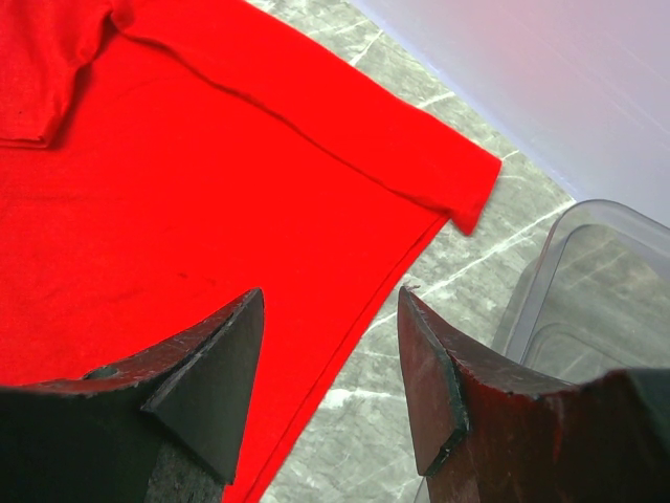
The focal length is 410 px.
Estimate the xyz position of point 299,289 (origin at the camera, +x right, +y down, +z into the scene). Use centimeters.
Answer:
(-3.4, 3.2, 32.6)

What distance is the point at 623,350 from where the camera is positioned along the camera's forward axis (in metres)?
0.34

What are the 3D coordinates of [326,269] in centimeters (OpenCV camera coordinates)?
(-1.4, 1.7, 33.2)

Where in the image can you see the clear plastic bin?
(586,283)

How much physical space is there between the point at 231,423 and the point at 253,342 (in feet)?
0.10

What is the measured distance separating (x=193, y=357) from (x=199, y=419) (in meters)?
0.01

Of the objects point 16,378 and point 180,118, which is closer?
point 16,378

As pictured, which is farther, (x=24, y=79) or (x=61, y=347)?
(x=24, y=79)

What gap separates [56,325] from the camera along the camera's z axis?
299mm

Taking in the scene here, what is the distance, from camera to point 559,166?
368 mm

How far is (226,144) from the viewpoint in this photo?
350 mm

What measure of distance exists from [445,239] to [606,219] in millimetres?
154

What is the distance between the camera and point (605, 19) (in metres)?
0.26

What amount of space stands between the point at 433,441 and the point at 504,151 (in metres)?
0.34

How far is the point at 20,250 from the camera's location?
0.31 m

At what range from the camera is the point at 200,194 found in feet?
1.10

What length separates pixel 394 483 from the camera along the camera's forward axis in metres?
0.30

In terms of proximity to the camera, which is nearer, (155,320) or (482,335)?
(155,320)
